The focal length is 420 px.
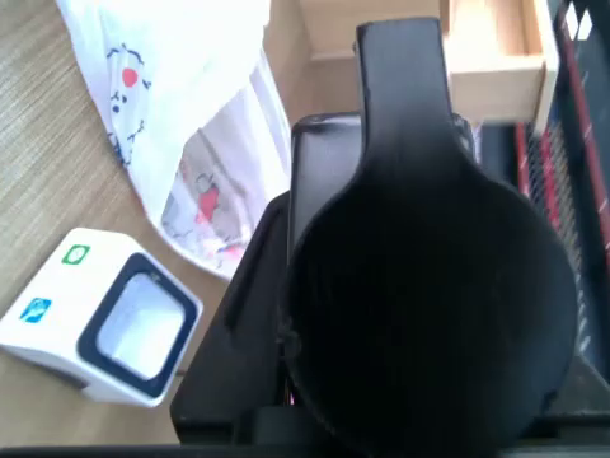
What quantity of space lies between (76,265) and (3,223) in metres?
0.051

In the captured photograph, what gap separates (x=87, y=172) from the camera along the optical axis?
1.089ft

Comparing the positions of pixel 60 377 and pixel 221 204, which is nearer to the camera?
pixel 60 377

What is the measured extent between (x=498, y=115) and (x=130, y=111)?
673 millimetres

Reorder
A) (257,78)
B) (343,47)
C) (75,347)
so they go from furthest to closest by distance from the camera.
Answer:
(343,47)
(257,78)
(75,347)

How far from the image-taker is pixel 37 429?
12.63 inches

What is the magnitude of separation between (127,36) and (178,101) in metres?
0.057

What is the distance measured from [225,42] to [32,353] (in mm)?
259

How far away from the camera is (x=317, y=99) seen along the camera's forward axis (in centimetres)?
81.1

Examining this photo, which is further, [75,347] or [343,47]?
[343,47]

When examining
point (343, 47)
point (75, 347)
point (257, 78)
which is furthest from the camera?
point (343, 47)

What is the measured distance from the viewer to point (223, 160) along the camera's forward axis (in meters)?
0.486

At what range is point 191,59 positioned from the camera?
1.022 feet

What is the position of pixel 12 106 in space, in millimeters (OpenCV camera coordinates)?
(-188, -79, 273)

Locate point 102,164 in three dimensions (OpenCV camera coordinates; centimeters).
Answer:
(-16.6, -5.3, 34.6)

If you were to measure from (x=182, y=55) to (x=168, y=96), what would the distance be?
0.031m

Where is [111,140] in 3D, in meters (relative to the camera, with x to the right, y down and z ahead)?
(-0.161, -0.074, 0.351)

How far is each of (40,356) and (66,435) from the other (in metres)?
0.108

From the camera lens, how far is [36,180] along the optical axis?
0.962 ft

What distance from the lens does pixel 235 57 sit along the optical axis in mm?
336

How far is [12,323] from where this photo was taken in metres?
0.276

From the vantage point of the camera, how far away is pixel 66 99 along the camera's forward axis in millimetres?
309

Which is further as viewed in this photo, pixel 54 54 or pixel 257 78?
pixel 257 78
